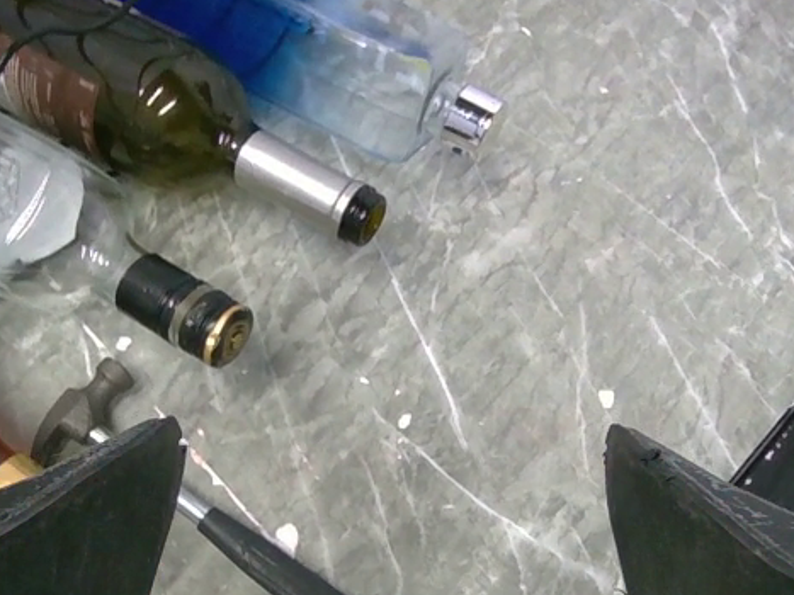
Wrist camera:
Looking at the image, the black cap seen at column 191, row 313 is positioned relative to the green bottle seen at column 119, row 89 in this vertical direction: down.
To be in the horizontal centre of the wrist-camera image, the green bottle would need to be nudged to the right.
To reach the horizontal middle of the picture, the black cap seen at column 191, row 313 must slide right.
